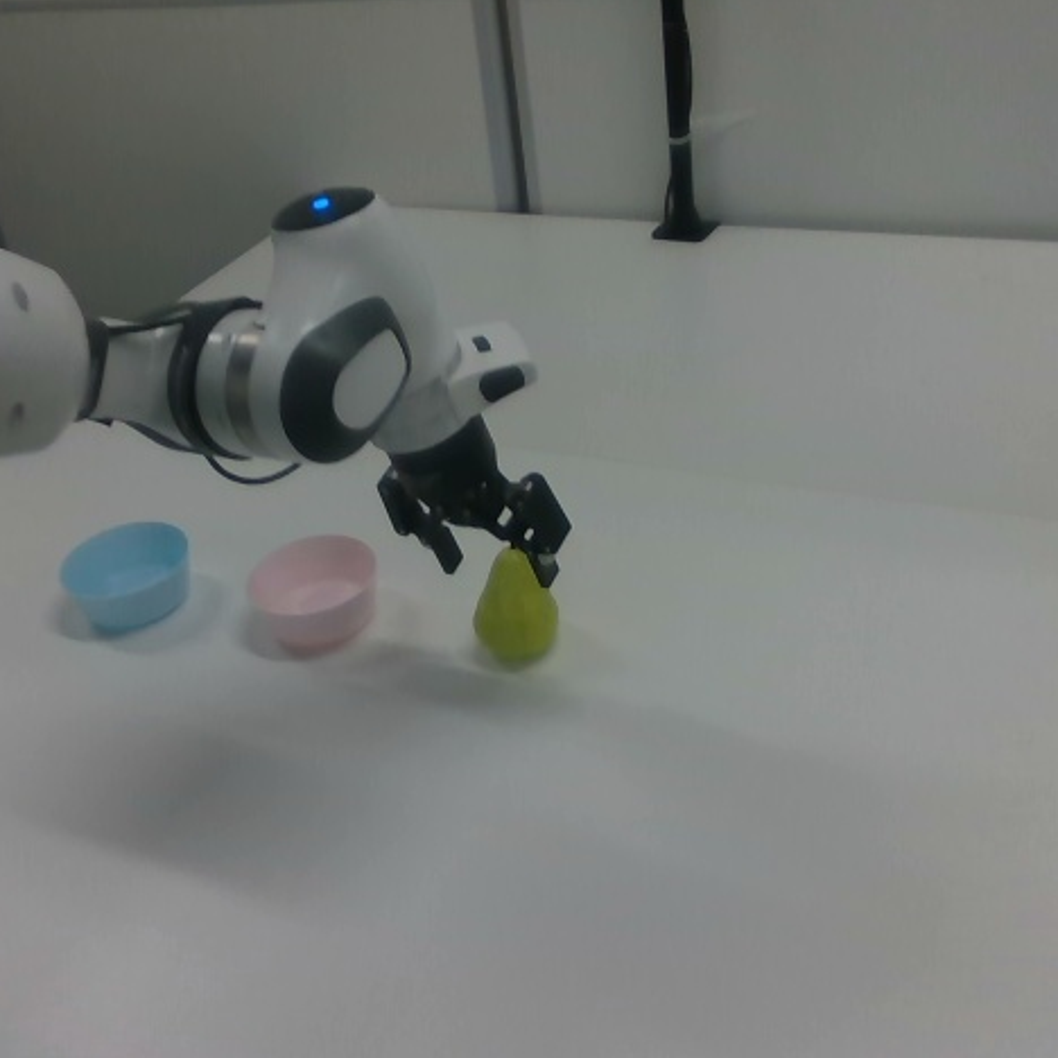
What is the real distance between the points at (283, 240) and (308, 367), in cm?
9.1
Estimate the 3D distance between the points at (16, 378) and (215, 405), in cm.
21.5
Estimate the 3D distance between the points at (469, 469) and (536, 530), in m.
0.070
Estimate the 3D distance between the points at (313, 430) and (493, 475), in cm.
20.2
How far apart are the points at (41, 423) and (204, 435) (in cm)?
21.0
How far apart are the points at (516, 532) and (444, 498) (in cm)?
6.7
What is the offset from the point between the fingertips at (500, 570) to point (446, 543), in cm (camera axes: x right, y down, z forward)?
-4.4, -2.1, 0.9
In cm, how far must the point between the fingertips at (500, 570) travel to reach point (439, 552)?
5.1
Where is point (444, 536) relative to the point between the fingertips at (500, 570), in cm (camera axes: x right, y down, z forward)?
-4.5, -2.7, 0.6
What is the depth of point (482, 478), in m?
0.995
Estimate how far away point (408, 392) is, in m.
0.925
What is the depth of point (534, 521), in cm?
100.1
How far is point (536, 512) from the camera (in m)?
0.998
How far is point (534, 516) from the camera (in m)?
0.997
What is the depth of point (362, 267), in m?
0.863
